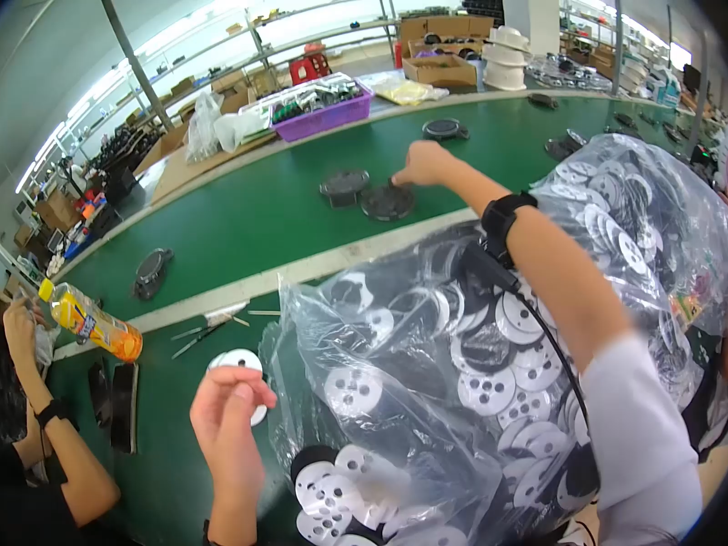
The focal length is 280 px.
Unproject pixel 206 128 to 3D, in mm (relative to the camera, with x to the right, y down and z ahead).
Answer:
(-486, -453, 690)

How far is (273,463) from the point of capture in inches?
9.50

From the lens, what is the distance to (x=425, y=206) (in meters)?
0.487

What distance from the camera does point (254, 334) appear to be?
1.141 ft

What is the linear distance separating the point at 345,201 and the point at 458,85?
2.036 ft

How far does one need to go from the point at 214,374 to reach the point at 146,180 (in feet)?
3.565

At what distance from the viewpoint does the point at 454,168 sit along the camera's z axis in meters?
0.305

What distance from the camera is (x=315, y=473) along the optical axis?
0.741ft

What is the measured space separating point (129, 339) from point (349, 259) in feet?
1.284

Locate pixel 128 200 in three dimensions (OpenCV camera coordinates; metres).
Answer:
(-0.927, -0.284, 0.788)

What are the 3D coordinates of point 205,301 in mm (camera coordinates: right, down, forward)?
(-250, 46, 392)

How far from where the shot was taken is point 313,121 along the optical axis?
0.599m

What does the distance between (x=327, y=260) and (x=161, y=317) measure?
0.309 meters

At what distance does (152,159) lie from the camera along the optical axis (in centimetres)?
133.9

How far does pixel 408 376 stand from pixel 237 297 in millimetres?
276

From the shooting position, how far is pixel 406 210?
0.440 meters

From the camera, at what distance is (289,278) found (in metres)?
0.387

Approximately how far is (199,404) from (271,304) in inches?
7.99
